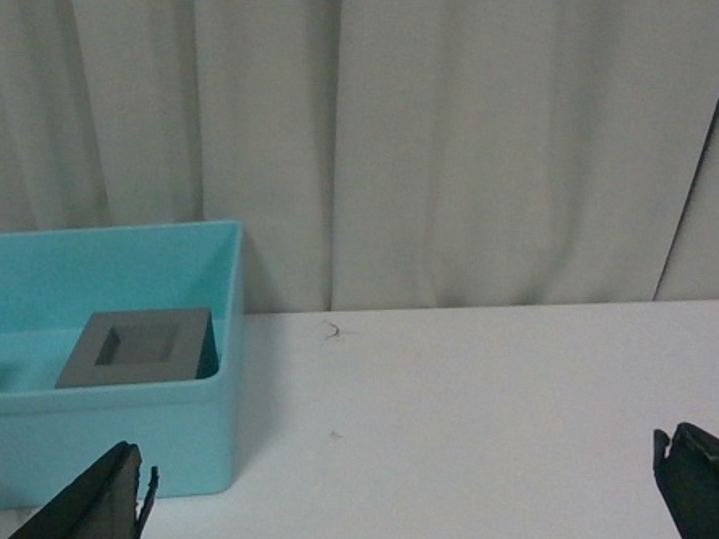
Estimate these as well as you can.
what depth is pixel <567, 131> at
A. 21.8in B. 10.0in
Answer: A
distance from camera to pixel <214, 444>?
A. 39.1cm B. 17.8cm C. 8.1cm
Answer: A
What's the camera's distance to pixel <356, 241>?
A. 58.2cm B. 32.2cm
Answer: A
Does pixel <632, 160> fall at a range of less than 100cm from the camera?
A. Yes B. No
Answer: A
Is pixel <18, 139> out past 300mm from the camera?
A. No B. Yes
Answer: B
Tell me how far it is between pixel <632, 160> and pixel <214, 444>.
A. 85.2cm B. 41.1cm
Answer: B
